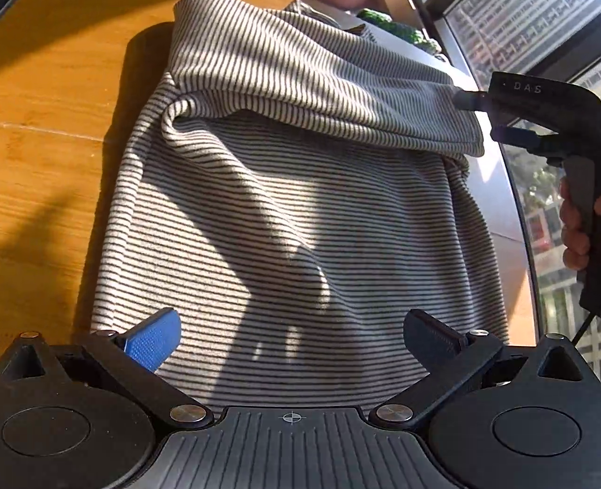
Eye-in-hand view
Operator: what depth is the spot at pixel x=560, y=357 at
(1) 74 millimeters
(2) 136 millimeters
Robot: (1) 74 millimeters
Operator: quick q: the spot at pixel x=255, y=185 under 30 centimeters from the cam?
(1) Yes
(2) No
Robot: (1) Yes
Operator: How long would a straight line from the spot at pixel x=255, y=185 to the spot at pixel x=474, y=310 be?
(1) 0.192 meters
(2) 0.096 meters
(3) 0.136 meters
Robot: (1) 0.192 meters
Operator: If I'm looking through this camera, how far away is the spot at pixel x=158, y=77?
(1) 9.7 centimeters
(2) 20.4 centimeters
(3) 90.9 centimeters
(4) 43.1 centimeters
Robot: (2) 20.4 centimeters
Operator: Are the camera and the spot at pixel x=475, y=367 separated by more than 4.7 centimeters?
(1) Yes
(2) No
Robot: (1) Yes
